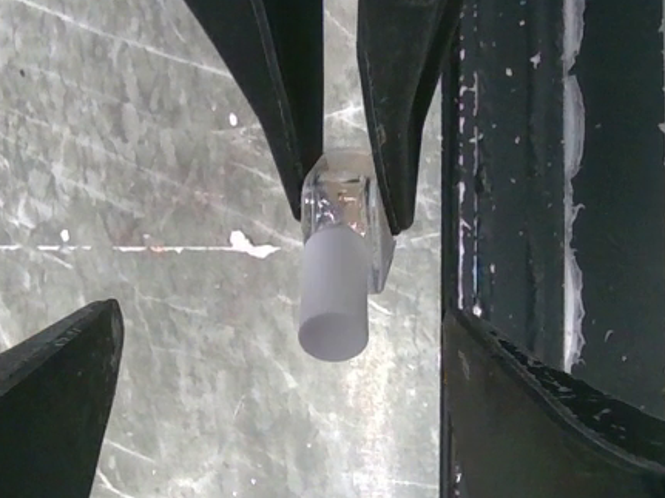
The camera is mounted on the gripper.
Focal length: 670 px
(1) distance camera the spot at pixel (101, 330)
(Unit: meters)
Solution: 0.133 m.
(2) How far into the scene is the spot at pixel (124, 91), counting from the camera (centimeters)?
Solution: 44.6 cm.
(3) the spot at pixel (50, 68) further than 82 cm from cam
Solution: No.
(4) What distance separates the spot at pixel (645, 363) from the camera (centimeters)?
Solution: 38.4 cm.
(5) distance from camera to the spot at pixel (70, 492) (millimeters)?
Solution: 118 mm.
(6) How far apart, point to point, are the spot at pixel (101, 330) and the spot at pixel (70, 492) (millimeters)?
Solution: 31 mm.
